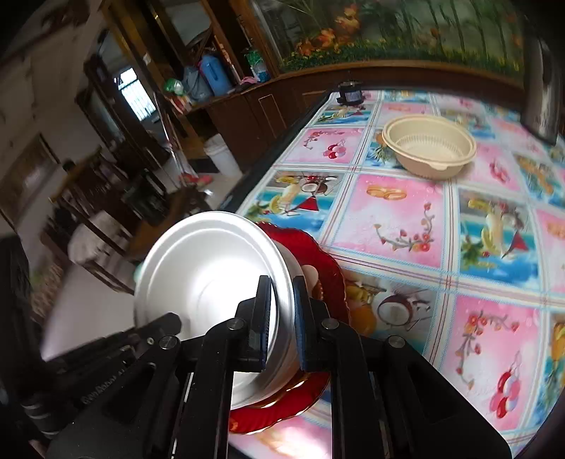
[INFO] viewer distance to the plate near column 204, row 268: 17 cm.
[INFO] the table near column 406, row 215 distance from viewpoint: 22 cm.
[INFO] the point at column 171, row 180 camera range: 245 cm.
